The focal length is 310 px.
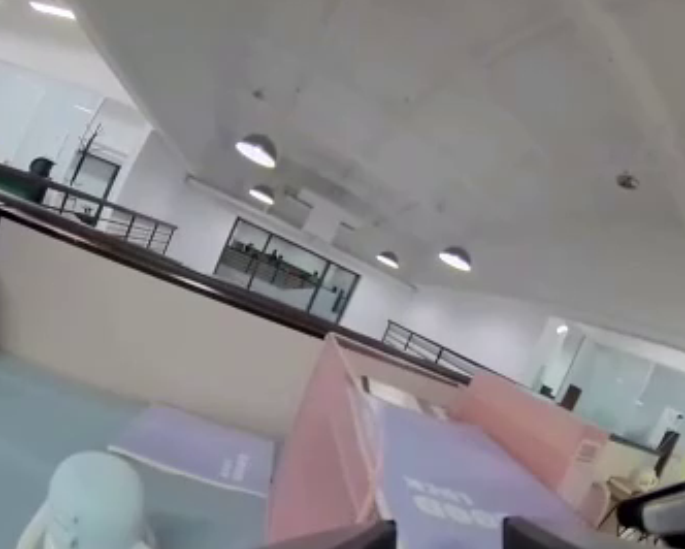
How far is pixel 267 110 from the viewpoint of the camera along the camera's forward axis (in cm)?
510.1

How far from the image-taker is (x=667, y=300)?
2350 mm

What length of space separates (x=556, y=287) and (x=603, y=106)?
8.688 feet

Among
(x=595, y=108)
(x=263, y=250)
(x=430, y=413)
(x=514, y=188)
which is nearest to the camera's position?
(x=430, y=413)

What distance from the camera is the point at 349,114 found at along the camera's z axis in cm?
445.8

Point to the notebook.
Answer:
(450, 498)

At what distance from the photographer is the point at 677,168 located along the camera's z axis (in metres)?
1.96

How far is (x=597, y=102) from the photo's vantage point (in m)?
2.19

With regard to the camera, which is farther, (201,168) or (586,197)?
(201,168)

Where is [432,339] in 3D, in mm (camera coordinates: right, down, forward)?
(1782, 1282, 6044)

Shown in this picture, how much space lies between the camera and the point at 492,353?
193.64 inches

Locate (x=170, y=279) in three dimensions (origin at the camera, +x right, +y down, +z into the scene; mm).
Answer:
(-323, -3, 603)

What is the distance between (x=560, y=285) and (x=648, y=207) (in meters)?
1.69

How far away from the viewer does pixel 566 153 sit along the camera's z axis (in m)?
2.93

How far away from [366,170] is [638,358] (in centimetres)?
572.3

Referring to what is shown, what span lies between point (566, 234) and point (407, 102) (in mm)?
2952

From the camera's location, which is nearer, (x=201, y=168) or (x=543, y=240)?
(x=543, y=240)

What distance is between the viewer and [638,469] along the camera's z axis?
1156 millimetres
